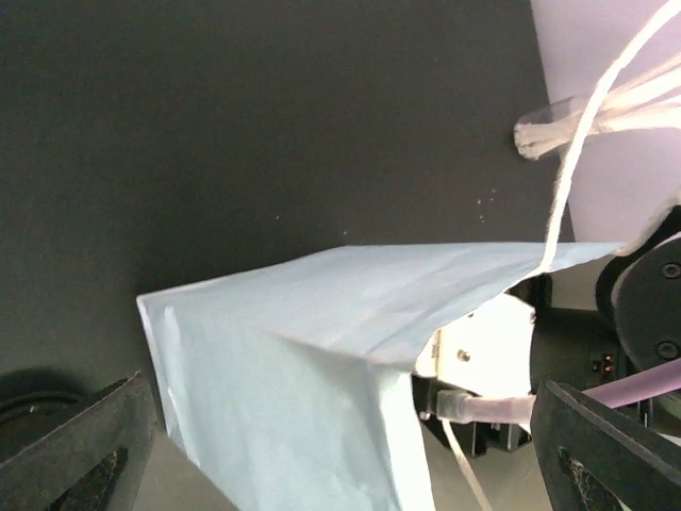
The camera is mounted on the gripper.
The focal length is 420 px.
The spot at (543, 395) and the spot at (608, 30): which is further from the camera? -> The spot at (608, 30)
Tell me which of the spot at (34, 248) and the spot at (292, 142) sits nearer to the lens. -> The spot at (34, 248)
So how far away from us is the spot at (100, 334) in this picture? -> 29.7 centimeters
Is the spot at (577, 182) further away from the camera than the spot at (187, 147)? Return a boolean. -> True
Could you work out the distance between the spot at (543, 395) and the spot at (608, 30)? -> 82.7 centimeters
